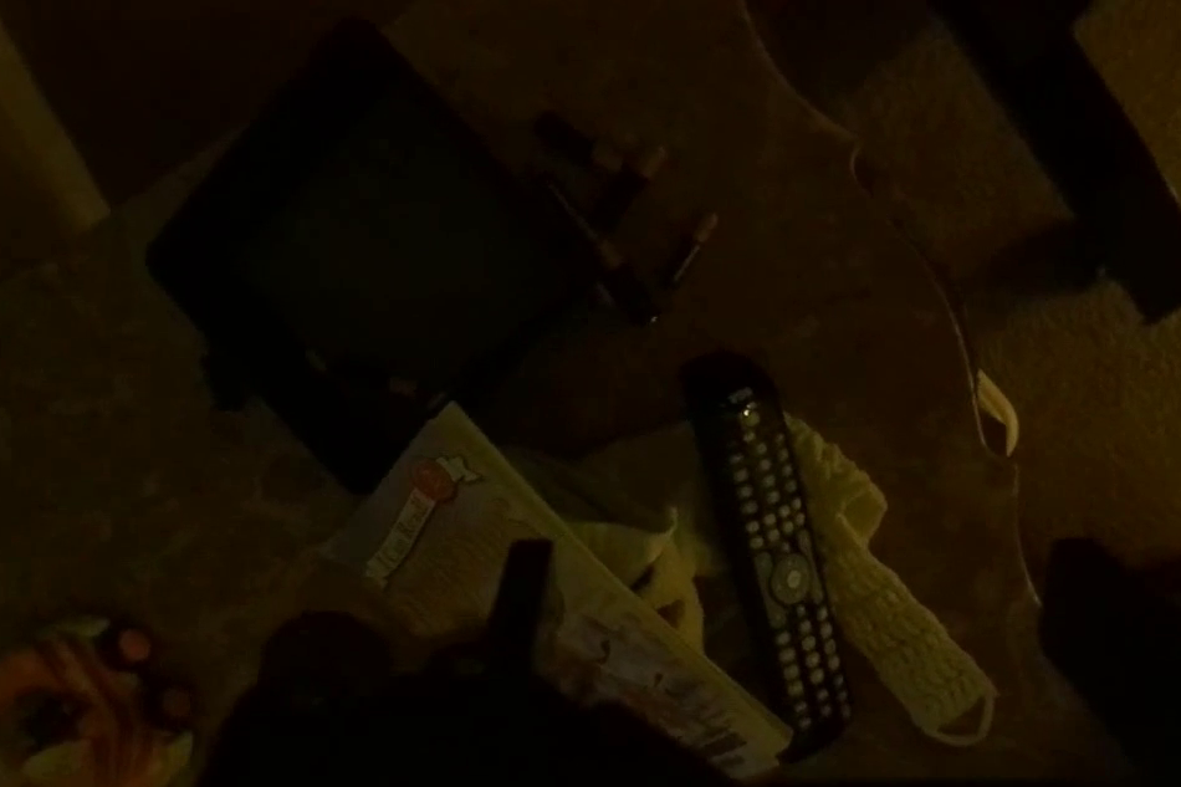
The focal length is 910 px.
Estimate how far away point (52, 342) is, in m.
0.548
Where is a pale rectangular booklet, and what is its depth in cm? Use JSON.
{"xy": [454, 505], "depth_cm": 44.2}
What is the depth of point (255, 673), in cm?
56.6
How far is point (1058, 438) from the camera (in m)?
0.967
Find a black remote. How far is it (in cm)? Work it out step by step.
Pixel: (730, 393)
Endpoints: (721, 354), (822, 745)
Size in the image = √((822 − 721)² + (745 − 354)²) = 404 px
Physical size ≈ 20.6 cm
Depth = focal length × physical size / size in the image = 910 × 20.6 / 404 = 46.4 cm
